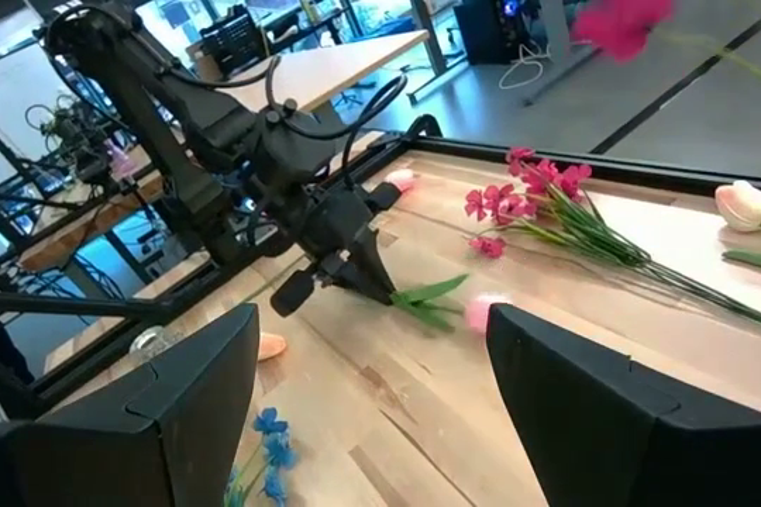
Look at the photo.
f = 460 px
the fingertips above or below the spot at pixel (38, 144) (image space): below
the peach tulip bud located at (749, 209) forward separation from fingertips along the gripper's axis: 259 millimeters
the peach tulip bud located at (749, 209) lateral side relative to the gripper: right
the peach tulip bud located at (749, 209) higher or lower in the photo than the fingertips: higher
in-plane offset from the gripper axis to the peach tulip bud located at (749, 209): right by 318 millimeters, down by 42 millimeters
